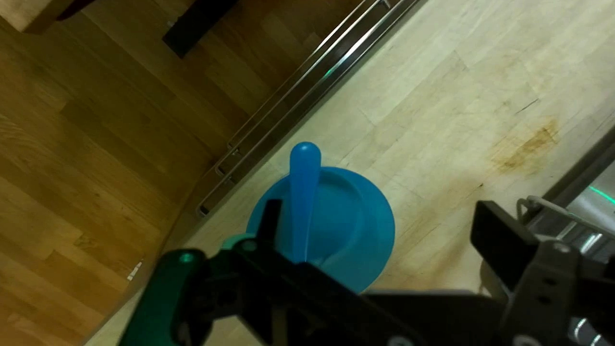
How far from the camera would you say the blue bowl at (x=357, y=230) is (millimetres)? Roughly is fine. 305 mm
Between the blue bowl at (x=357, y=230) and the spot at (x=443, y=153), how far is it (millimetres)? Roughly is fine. 106 mm
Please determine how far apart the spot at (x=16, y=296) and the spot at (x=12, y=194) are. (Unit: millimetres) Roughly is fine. 393 mm
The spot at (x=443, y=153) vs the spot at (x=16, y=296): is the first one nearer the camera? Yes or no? yes
